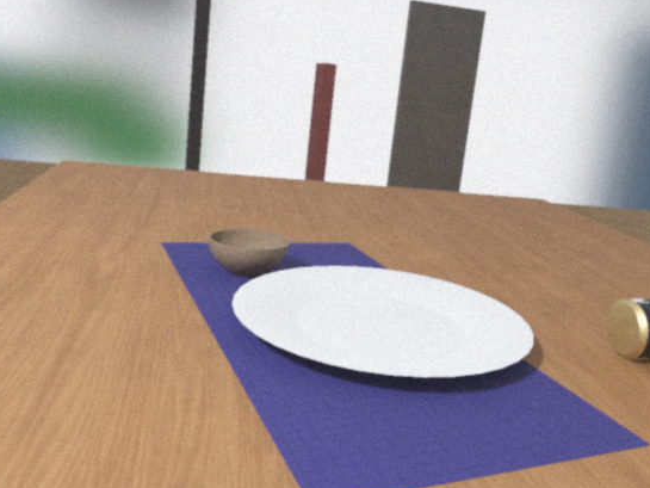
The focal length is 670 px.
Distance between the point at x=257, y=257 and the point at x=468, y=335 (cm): 22
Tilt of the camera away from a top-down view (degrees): 76
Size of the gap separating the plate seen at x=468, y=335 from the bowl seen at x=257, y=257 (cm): 2
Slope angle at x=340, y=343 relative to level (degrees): 1
